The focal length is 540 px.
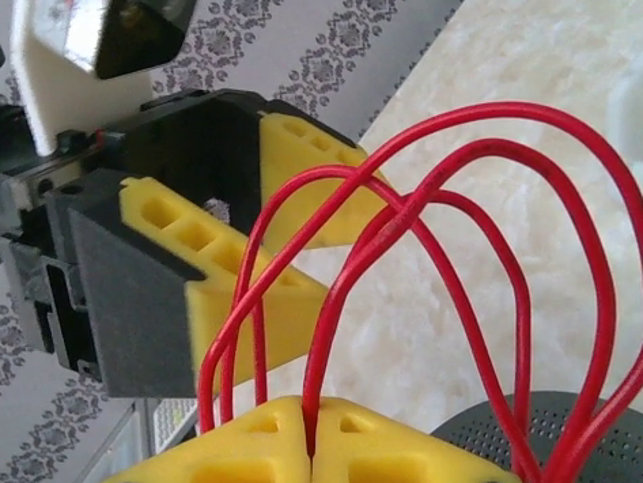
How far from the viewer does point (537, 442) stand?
0.248 m

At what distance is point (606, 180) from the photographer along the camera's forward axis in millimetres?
377

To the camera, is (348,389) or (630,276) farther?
(348,389)

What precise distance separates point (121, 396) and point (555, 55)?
0.479 metres

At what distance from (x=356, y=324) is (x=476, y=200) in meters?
0.156

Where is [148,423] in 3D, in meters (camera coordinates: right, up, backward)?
(-0.235, -0.247, -0.724)

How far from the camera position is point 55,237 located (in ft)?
0.468

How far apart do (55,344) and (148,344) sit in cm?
4.6

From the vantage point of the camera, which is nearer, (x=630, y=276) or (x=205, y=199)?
(x=205, y=199)

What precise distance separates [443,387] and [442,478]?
1.124 ft

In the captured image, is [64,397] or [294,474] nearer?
[294,474]

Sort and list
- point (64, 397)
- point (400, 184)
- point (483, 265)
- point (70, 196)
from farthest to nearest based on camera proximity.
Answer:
point (64, 397)
point (400, 184)
point (483, 265)
point (70, 196)

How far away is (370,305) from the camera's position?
502mm

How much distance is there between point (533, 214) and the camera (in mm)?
411

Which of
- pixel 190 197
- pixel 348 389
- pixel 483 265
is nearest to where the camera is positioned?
pixel 190 197

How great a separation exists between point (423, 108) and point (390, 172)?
0.087 metres

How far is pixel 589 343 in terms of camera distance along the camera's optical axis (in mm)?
328

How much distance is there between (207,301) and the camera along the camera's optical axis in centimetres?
12.1

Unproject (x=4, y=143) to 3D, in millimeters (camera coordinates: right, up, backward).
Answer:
(-112, 35, -183)

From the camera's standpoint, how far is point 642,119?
12.20 inches

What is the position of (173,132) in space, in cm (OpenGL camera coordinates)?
(-5.1, 3.8, -18.3)

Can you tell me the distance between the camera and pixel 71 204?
5.21 inches

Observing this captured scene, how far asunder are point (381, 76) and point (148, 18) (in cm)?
63.9
